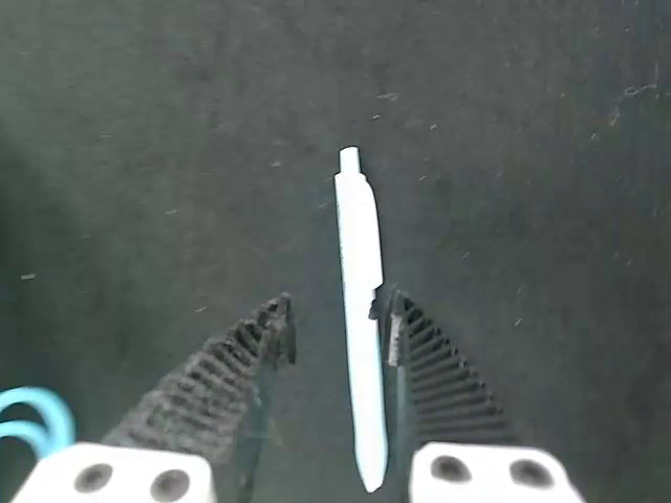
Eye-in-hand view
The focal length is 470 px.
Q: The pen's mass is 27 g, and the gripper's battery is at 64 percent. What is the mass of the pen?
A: 27 g
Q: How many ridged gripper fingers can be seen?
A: Two
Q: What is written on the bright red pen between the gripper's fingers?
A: The pen there is white or very pale rather than red, and no writing can be made out on it.
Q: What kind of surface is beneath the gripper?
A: A dark, scuffed flat surface
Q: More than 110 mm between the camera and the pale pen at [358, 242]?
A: yes
